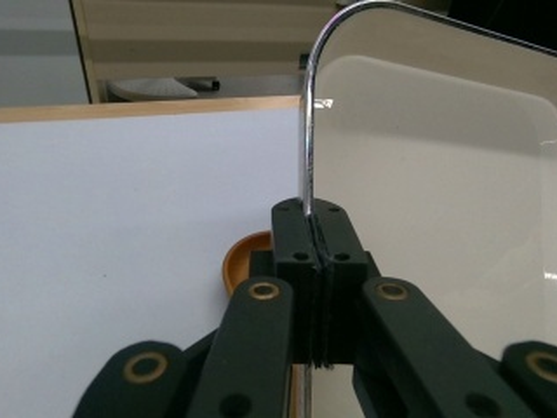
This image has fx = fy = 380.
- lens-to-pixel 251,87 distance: 86.7 in.
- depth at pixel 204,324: 7.7 in.
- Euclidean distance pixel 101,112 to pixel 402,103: 14.9 in.
